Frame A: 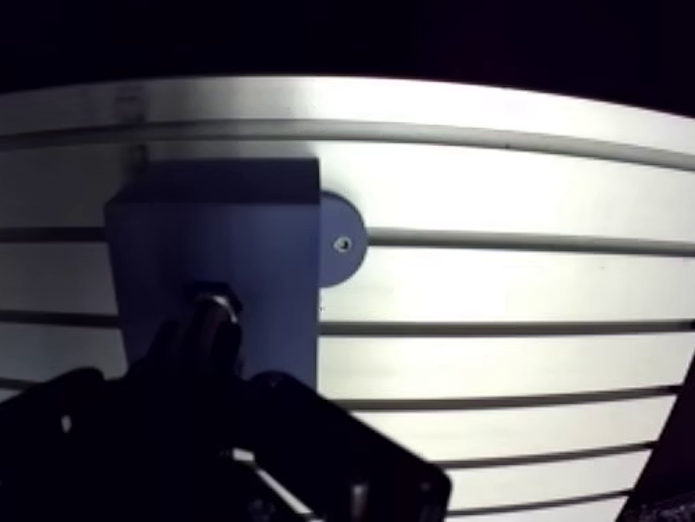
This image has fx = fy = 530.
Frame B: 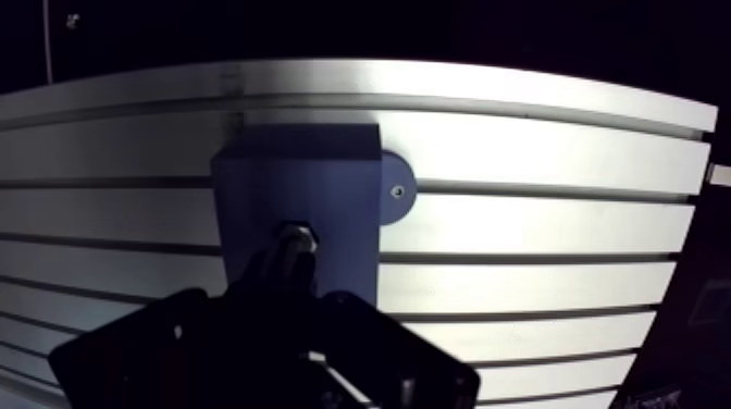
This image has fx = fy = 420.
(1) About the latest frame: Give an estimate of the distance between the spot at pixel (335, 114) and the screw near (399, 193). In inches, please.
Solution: Straight line: 2.3 inches.
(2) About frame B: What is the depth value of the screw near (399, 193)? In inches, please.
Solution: It's about 9.4 inches away.
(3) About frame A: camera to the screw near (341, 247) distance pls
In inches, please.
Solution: The screw near (341, 247) sits about 9.5 inches away.
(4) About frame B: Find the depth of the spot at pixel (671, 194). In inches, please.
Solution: 9.8 inches, roughly.
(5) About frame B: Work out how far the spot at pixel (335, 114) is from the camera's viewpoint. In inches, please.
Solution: About 9.1 inches from the camera.
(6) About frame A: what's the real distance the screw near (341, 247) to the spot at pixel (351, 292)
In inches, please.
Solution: roughly 1.2 inches
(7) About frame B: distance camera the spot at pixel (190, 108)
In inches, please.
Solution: 9.3 inches or so.
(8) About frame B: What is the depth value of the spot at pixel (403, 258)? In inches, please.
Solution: Looks like 10.8 inches.
